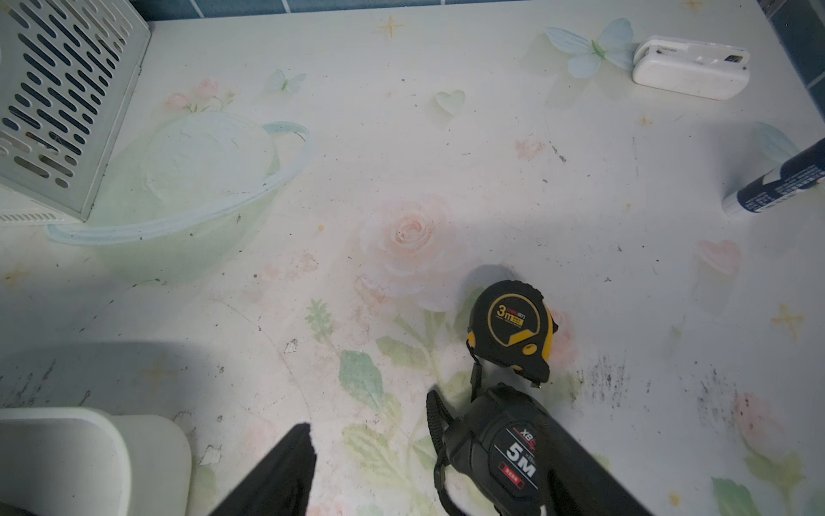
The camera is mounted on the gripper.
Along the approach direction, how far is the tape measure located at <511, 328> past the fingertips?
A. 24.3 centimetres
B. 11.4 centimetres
B.
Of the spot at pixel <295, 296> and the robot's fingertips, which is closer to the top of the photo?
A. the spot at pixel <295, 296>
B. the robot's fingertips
A.
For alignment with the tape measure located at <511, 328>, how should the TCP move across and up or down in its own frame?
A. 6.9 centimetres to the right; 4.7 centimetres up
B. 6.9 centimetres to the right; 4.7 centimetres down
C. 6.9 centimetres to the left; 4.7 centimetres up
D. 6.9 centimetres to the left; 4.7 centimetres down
B.
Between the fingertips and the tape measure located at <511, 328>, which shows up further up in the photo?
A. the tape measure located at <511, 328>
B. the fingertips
A.
